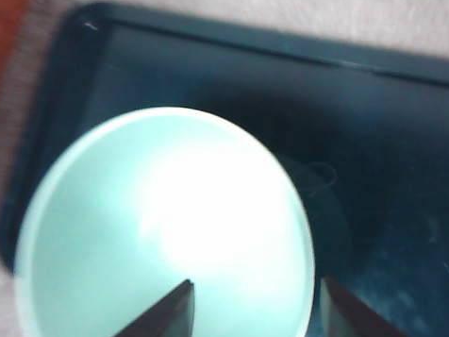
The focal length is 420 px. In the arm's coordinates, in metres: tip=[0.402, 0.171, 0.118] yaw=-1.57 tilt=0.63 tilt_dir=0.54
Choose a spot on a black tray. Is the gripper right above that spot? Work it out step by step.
Black tray: pixel (414, 156)
Where the gripper would land: (290, 286)
Offset right in the picture ≈ 0.045 m
Offset up in the picture ≈ 0.055 m
Picture right, in the arm's axes = (cos(yaw), sin(yaw)) = (cos(-1.57), sin(-1.57)) = (0.001, -1.000)
Picture up, in the arm's axes = (-sin(yaw), cos(yaw)) = (1.000, 0.001)
Move = offset right × picture right + offset up × picture up = 0.045 × (0.001, -1.000) + 0.055 × (1.000, 0.001) = (0.055, -0.045) m
New position = tip + move = (0.402, 0.171) + (0.055, -0.045) = (0.457, 0.126) m
Distance to move = √(0.055² + (-0.045)²) = 0.071 m
Lined up (within 0.02 m)? 0.071 ≥ 0.02, so no
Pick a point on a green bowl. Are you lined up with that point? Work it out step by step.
Green bowl: pixel (167, 195)
Where the gripper would land: (290, 286)
Offset right in the picture ≈ -0.068 m
Offset up in the picture ≈ 0.040 m
Picture right, in the arm's axes = (cos(yaw), sin(yaw)) = (cos(-1.57), sin(-1.57)) = (0.001, -1.000)
Picture up, in the arm's axes = (-sin(yaw), cos(yaw)) = (1.000, 0.001)
Move = offset right × picture right + offset up × picture up = -0.068 × (0.001, -1.000) + 0.040 × (1.000, 0.001) = (0.040, 0.068) m
New position = tip + move = (0.402, 0.171) + (0.040, 0.068) = (0.442, 0.239) m
Distance to move = √(0.040² + 0.068²) = 0.079 m
Lined up (within 0.02 m)? 0.079 ≥ 0.02, so no
